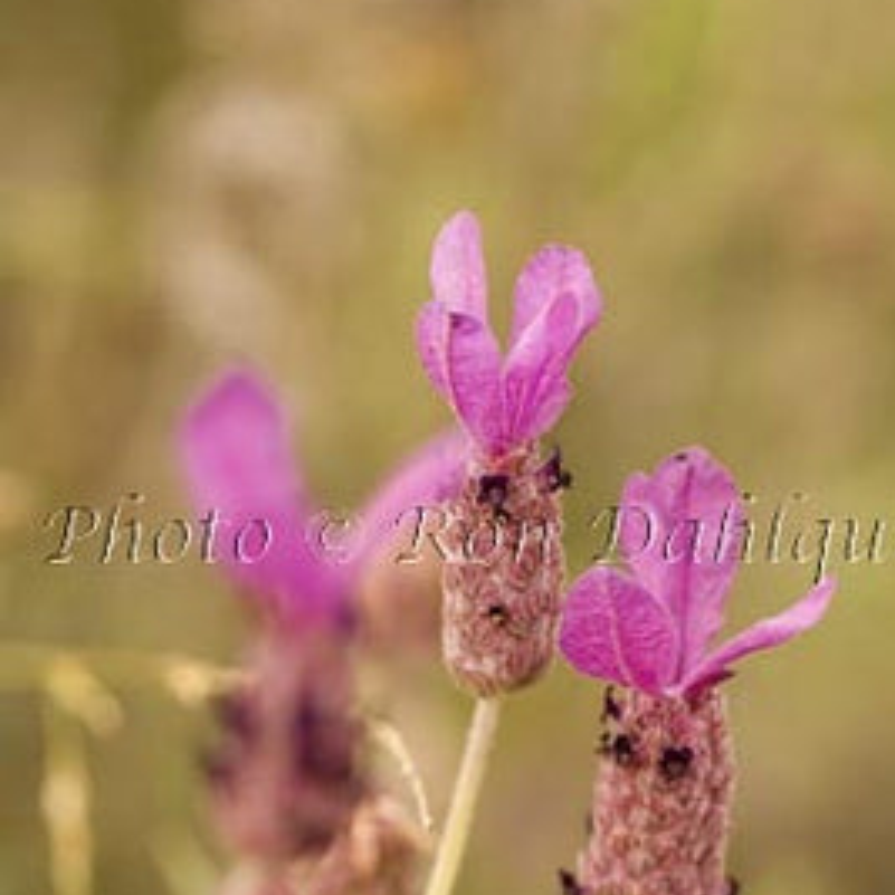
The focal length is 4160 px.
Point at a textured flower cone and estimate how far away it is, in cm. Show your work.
Location: (289, 745)
Edges: (269, 859), (313, 628)
Span in the image = sqrt((313 - 269)^2 + (859 - 628)^2) = 235 px
Physical span: about 2.1 cm
Depth = focal length * physical span / span in the image = 4160 * 2.1 / 235 = 37.2 cm
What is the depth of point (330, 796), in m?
0.38
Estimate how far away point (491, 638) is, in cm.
40.7
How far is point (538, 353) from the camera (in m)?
0.39
